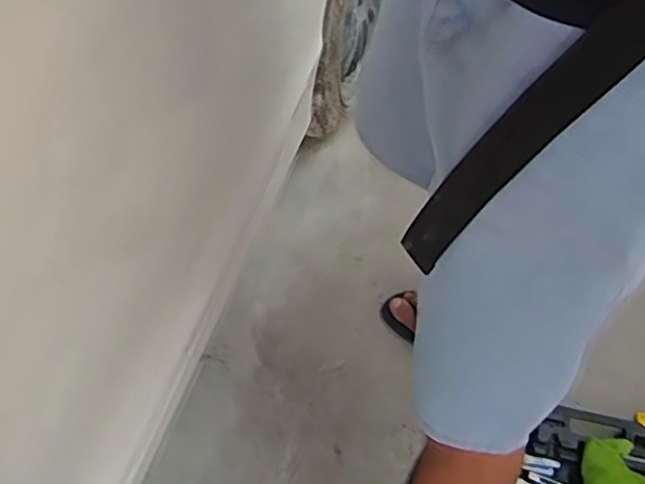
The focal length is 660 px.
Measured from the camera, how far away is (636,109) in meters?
0.345

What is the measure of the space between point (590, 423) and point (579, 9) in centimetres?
90.6

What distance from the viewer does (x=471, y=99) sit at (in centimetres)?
41.2

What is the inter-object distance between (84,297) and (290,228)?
0.737 metres

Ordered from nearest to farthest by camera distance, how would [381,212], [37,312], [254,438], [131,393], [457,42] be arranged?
[457,42]
[37,312]
[131,393]
[254,438]
[381,212]

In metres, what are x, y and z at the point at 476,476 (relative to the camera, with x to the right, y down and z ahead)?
(0.152, 0.230, 0.637)

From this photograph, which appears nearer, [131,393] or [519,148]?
[519,148]

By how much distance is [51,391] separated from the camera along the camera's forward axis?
546 mm

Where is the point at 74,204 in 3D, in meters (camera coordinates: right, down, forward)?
(-0.211, -0.032, 0.568)

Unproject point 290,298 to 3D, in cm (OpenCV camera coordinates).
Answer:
(-5.8, 10.3, 120.5)

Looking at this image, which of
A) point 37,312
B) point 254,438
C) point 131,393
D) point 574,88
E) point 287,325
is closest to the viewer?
point 574,88

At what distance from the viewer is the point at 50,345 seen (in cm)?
54.4

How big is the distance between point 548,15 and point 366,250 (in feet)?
2.959

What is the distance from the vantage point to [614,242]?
374 millimetres

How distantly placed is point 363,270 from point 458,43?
798 millimetres

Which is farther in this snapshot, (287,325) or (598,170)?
(287,325)

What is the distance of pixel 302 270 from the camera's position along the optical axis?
48.80 inches

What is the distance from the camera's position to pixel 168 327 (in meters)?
0.648

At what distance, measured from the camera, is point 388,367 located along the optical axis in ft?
3.646

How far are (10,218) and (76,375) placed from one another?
0.475ft

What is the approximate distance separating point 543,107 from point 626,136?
0.048m

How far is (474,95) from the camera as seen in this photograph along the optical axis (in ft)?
1.351

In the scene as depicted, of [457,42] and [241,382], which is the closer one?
[457,42]
